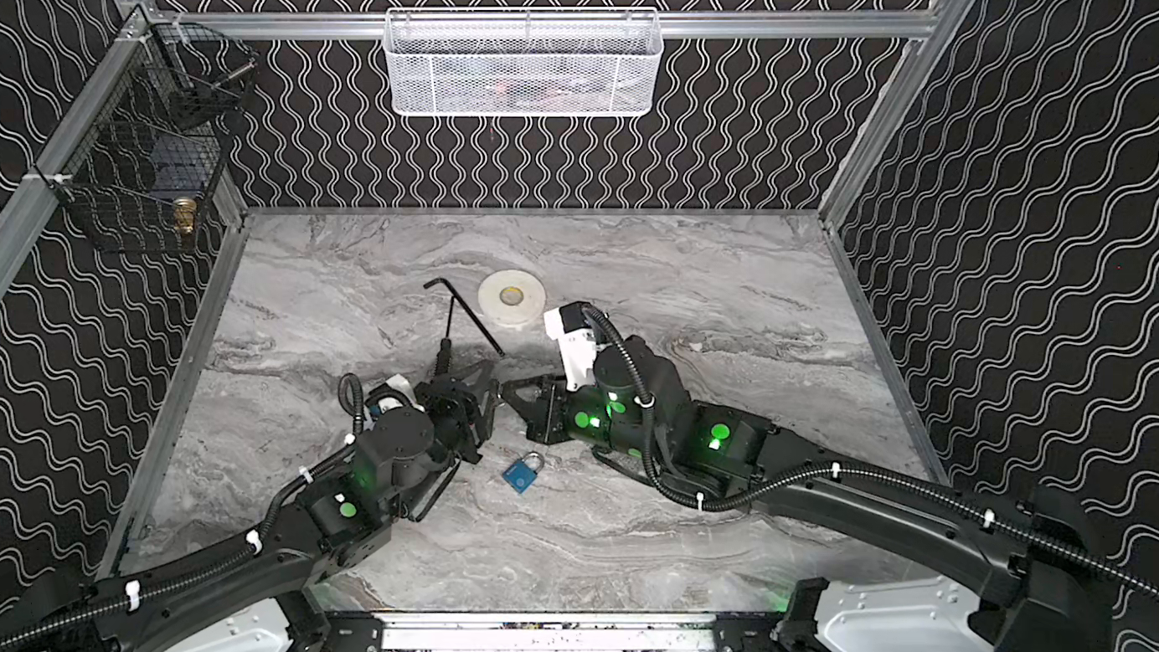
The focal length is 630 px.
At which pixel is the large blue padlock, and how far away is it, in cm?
(519, 475), 89.0 cm
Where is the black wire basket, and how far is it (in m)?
(145, 159), 0.947 m
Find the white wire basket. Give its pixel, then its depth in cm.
(533, 53), 60.4 cm
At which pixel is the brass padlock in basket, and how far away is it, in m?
(184, 207), 0.825 m
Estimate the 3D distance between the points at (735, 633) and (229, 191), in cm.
109.2
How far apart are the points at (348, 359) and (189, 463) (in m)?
0.270
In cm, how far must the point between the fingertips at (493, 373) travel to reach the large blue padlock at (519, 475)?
20.6
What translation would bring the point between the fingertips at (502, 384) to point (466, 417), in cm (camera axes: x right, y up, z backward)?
-3.9, -2.8, 4.1
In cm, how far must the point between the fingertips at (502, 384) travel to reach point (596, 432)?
14.5
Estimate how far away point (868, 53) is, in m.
1.014
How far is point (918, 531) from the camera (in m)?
0.454
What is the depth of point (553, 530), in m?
0.854
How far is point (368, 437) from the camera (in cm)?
57.5
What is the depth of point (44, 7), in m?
0.753
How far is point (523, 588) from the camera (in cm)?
80.6
